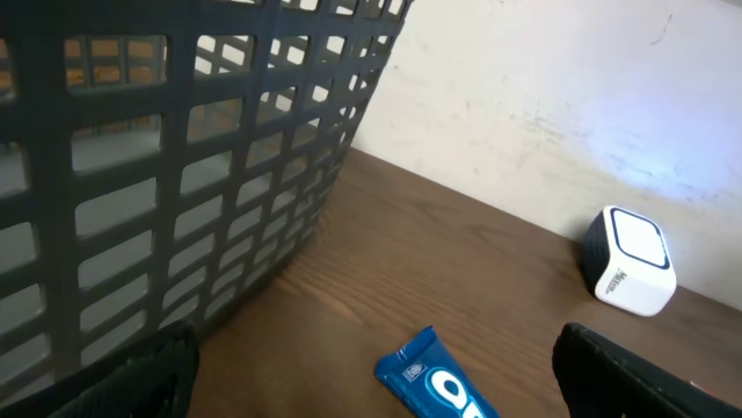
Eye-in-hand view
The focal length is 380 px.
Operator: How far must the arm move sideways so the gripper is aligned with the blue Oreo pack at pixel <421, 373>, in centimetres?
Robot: right: 3.5
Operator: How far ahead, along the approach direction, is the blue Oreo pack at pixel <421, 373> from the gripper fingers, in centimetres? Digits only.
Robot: 12.2
